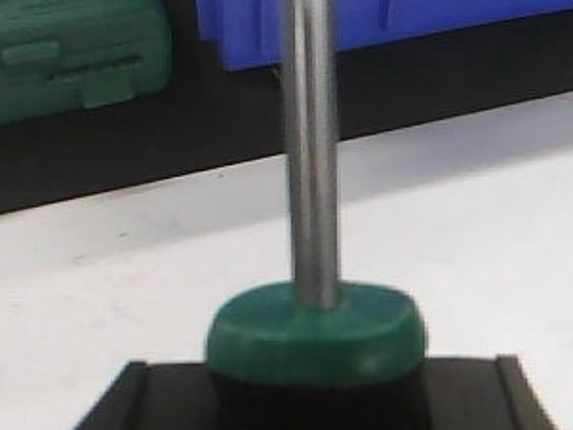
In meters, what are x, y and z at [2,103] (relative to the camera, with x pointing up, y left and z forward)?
(0.075, 0.188, 0.632)

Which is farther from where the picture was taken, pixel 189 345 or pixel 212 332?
pixel 189 345

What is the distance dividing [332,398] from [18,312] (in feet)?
1.670

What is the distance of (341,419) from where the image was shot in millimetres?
103

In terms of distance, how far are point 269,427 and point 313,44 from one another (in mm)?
44

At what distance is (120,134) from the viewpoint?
26.09 inches

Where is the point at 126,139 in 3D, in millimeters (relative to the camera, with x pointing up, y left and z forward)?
(53, 112, 664)

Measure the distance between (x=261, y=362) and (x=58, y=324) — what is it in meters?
0.493

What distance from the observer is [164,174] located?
670 millimetres

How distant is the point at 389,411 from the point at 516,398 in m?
0.014

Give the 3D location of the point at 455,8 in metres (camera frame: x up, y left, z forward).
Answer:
(0.160, -0.131, 0.718)

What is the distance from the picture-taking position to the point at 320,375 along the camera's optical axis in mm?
103

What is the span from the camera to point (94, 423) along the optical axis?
0.098m

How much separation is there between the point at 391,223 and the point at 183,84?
0.603 feet

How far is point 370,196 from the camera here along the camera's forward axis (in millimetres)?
662

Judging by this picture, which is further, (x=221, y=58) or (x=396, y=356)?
(x=221, y=58)

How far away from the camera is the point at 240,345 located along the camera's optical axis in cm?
10.7

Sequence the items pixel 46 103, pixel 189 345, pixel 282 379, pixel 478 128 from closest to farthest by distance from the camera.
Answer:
pixel 282 379 → pixel 189 345 → pixel 46 103 → pixel 478 128

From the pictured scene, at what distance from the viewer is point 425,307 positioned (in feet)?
1.936

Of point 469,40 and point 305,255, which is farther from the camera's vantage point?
point 469,40

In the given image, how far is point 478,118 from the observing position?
0.726 meters

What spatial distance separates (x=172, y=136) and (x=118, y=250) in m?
0.098

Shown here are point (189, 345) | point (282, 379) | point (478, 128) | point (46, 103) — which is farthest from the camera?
point (478, 128)
